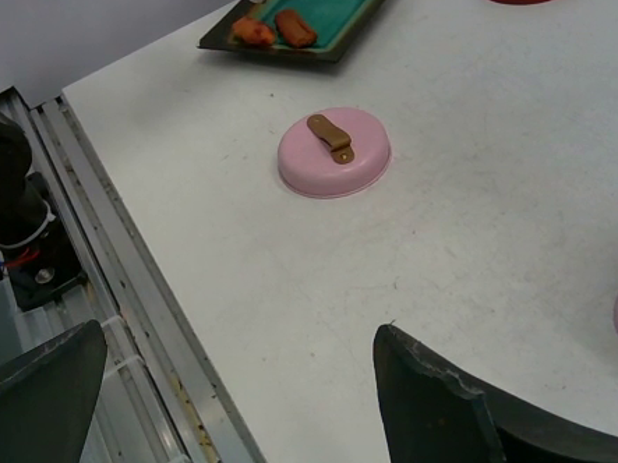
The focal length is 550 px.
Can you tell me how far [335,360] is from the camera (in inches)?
15.92

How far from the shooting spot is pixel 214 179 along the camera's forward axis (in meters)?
0.566

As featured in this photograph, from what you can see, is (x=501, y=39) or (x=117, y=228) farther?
(x=501, y=39)

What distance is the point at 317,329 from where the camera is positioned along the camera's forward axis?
0.425 m

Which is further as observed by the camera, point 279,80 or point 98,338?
point 279,80

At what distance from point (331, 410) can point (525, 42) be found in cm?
45.8

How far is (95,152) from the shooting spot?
2.093ft

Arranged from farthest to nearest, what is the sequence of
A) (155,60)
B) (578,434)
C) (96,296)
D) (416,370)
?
(155,60) > (96,296) > (416,370) > (578,434)

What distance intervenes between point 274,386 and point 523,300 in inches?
7.65

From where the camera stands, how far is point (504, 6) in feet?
2.206

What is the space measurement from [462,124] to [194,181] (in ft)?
0.894

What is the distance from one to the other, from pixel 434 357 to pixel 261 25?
64.5cm

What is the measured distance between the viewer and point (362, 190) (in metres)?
0.516

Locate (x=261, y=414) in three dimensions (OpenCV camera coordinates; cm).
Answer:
(-3.4, 13.2, 38.4)

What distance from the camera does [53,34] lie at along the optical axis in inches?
29.95

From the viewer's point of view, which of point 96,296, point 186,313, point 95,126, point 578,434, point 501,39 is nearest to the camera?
point 578,434

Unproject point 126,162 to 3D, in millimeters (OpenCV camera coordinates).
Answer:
(-209, -79, 614)

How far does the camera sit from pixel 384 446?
14.01 inches

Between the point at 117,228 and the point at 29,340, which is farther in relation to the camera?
the point at 117,228

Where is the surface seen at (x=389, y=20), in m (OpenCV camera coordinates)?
(0.097, -0.258, 0.700)

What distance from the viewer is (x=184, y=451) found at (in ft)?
1.269

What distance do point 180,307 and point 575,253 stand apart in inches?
12.54

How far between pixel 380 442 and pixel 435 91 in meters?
0.378
